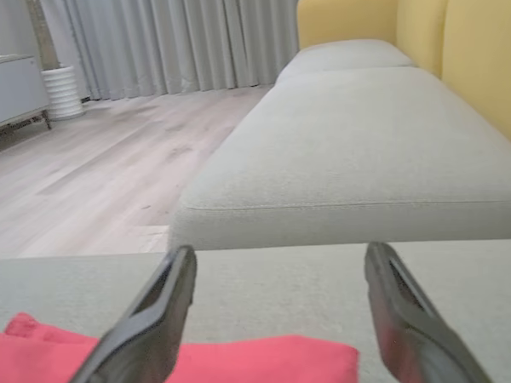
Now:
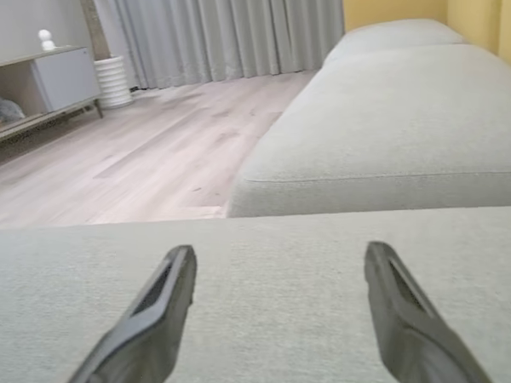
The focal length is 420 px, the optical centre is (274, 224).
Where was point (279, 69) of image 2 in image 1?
[235, 83]
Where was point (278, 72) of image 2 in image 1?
[234, 86]
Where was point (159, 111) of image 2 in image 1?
[111, 123]
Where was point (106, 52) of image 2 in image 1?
[55, 61]
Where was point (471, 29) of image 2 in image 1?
[417, 52]
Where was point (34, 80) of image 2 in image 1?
out of view
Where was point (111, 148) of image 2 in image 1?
[58, 162]
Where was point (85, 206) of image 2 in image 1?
[27, 225]
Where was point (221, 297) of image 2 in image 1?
hidden
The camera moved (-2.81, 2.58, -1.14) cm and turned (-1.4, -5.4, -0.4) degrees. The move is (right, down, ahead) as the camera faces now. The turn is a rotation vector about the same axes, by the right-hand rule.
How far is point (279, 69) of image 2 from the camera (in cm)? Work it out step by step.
Same point in image 1: (235, 83)
Lens distortion: small
With the camera's turn undone = (235, 83) rotated by (1.4, 5.4, 0.4) degrees = (276, 72)
Disparity in x = 276 − 279 = -3 px, too small to triangulate
Estimated depth ≈ 360.4 cm
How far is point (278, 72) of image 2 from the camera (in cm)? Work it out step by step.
Same point in image 1: (234, 86)
Lens distortion: small
With the camera's turn undone = (234, 86) rotated by (1.4, 5.4, 0.4) degrees = (275, 75)
Disparity in x = 275 − 278 = -3 px, too small to triangulate
Estimated depth ≈ 361.5 cm
